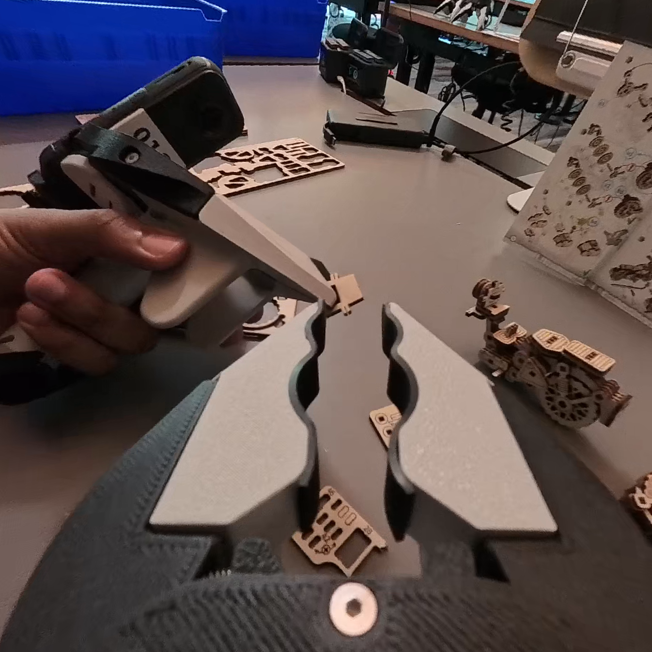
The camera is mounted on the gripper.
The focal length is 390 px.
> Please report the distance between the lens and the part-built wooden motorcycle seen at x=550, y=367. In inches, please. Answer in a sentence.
Along the camera's viewing axis, the part-built wooden motorcycle seen at x=550, y=367 is 8.5 in out.
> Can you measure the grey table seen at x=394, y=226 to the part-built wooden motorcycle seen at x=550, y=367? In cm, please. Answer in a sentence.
In the real scene, the grey table seen at x=394, y=226 and the part-built wooden motorcycle seen at x=550, y=367 are separated by 21.0 cm, point to point.
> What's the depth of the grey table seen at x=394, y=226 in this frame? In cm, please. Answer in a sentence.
In camera coordinates, the grey table seen at x=394, y=226 has a depth of 37.7 cm.
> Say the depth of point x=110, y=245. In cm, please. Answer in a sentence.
The camera sees point x=110, y=245 at a depth of 16.9 cm.
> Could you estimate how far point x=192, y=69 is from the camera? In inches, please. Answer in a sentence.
The distance between the lens and point x=192, y=69 is 8.9 in.
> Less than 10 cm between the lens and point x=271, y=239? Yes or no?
no
